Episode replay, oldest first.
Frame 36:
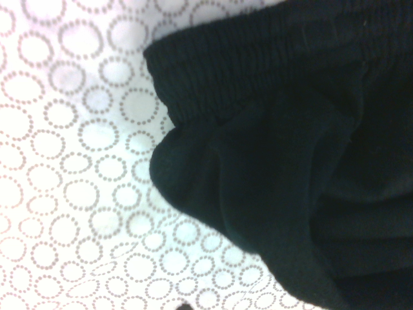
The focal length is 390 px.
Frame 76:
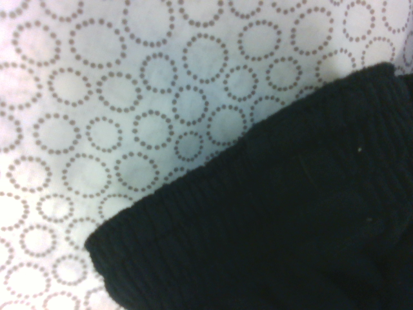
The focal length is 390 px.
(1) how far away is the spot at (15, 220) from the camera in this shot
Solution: about 149 millimeters
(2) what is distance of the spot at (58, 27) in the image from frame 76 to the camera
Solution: about 130 millimeters
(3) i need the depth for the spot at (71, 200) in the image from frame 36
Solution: about 175 millimeters
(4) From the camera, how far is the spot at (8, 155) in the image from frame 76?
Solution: about 140 millimeters
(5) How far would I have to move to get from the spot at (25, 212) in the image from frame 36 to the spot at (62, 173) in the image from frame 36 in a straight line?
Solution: about 25 millimeters
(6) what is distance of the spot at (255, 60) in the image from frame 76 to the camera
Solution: about 151 millimeters
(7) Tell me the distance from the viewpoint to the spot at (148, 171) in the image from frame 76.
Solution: about 156 millimeters
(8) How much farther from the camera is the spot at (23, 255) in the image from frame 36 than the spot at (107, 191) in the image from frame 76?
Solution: 28 millimeters
